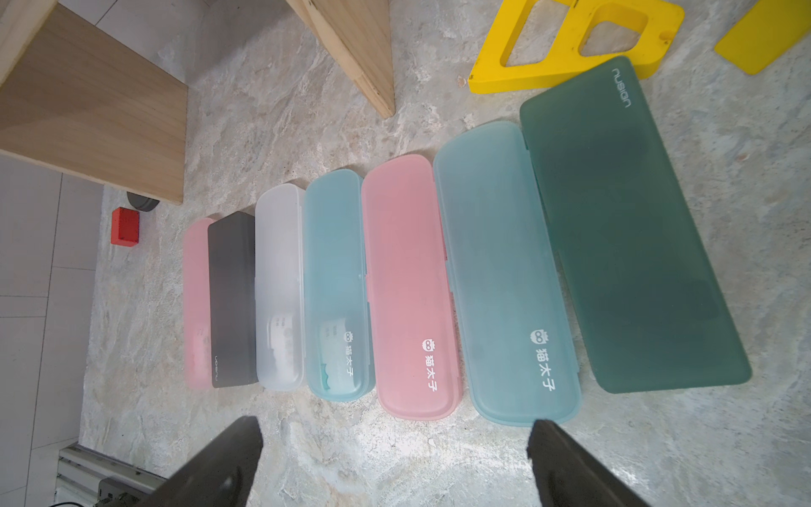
[request] A stop to keep the yellow block seen at (654, 18) from being dragged toward the gripper should go on which side of the yellow block seen at (654, 18), right or left, in the camera's view?
1. left 2. right
[reply] 1.
[request] Would packing the yellow block seen at (654, 18) away shrink the tally of items right of the gripper in the camera's view?
1. no 2. yes
[reply] 2.
